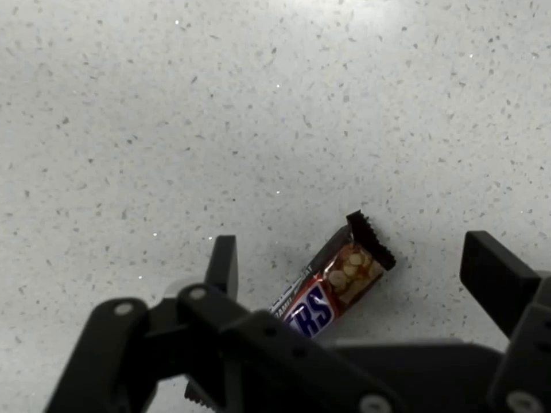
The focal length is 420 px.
Question: Pixel (461, 35) is how far from the camera (centimetres)?
Answer: 20.1

Question: For this image, determine the depth of the bar at (338, 284). Use centimetres.
Answer: 20.1

Question: How far back from pixel (278, 30) is pixel (15, 362) along the optical axis (centimetres)?
Answer: 3.1

Question: distance from camera to pixel (326, 254) (centimetres)?
Answer: 20.8

Question: Give me the range from the camera to pixel (278, 179). Use centimetres.
Answer: 21.2

Question: i need the depth for pixel (550, 211)
Use centimetres.
Answer: 22.4

